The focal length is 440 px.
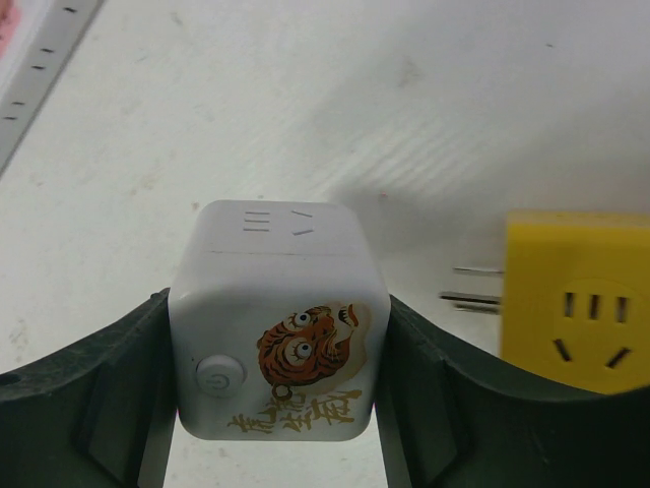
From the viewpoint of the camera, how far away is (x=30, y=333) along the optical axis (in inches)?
12.36

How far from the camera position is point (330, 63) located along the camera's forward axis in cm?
20.8

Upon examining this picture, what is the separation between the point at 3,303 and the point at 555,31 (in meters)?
0.39

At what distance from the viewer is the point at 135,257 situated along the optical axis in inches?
10.51

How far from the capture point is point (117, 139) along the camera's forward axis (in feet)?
0.85

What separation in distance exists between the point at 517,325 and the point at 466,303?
0.04 meters

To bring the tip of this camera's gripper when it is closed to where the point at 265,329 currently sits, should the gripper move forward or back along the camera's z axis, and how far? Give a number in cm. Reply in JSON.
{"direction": "back", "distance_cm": 4.1}

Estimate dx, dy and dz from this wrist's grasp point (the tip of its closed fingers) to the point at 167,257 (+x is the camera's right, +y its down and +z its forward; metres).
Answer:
(-0.078, -0.010, 0.110)

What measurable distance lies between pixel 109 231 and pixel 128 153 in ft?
0.17

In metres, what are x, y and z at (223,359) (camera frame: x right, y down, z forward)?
(-0.025, 0.029, 0.109)

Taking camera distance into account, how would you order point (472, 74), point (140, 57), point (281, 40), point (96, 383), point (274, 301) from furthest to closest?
point (140, 57) → point (281, 40) → point (472, 74) → point (274, 301) → point (96, 383)

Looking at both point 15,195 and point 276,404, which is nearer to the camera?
point 276,404

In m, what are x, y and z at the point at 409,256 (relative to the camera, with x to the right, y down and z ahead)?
(0.039, 0.006, 0.209)

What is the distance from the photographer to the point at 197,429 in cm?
12.1

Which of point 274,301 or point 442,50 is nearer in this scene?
point 274,301

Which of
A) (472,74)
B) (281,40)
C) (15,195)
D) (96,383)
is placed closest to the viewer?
(96,383)

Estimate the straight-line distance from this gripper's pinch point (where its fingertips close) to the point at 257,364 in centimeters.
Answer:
3.9

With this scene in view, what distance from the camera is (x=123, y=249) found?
0.27m

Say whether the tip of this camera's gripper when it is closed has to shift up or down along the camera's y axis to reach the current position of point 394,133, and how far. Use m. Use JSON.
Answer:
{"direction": "up", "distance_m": 0.068}

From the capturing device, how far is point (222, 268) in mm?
109

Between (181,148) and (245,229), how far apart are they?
137mm

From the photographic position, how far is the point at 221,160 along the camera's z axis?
236 mm

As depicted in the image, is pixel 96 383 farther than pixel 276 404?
No

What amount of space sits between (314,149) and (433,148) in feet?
0.18

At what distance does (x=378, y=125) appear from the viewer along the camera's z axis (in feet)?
0.67

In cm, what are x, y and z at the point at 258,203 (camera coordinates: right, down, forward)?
(-2.3, -1.4, 14.9)

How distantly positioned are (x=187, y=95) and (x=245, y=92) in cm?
3.7
